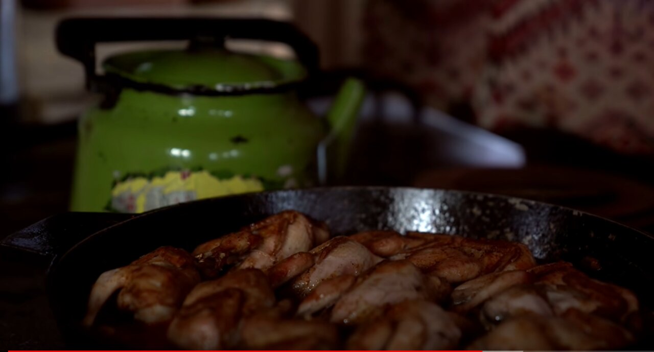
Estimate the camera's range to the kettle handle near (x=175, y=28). 0.803 metres
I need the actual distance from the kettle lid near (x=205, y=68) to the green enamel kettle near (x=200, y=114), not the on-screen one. 0.039 metres
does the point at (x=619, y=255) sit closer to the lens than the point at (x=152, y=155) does yes
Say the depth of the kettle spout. 0.846 metres
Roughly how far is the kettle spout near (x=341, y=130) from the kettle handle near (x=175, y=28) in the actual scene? 0.154 metres
